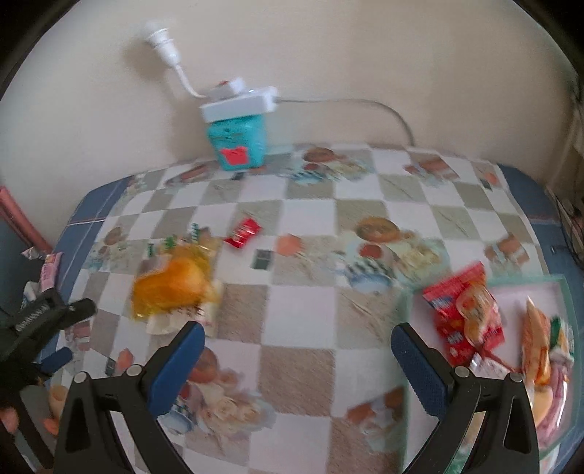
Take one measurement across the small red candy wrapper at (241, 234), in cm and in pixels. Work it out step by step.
Real size ≈ 4.0 cm
Edge pixels: (231, 245), (255, 221)
Size in pixels = √((255 − 231)² + (245 − 221)²) = 34 px
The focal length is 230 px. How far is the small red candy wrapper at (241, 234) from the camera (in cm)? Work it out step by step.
Depth = focal length × real size / size in pixels = 230 × 4.0 / 34 = 27.1 cm
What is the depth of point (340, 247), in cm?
24.3
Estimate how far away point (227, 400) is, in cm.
16.7
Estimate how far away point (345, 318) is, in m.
0.200
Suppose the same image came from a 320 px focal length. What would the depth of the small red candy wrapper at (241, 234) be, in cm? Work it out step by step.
Depth = focal length × real size / size in pixels = 320 × 4.0 / 34 = 37.6 cm
